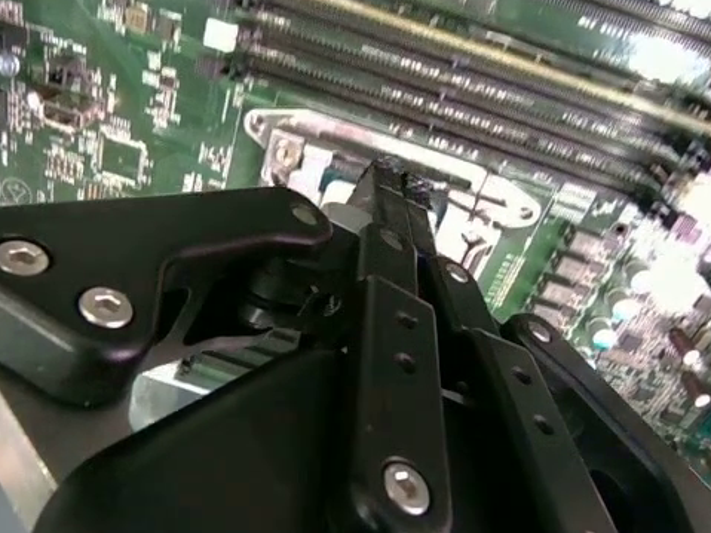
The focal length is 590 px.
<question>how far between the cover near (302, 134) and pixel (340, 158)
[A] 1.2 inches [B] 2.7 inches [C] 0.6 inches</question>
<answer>[C]</answer>
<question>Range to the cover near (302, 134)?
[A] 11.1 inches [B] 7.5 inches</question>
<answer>[B]</answer>
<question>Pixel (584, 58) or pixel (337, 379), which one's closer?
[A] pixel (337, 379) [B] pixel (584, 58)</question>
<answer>[A]</answer>
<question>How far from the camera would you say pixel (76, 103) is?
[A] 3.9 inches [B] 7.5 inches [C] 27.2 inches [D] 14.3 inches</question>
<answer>[B]</answer>
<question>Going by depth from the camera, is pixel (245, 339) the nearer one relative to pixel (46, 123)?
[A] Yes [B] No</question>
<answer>[A]</answer>
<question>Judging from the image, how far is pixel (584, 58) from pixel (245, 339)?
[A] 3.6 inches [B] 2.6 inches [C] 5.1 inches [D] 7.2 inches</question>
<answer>[C]</answer>
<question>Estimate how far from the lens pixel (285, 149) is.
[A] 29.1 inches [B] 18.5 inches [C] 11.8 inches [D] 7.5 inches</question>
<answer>[D]</answer>
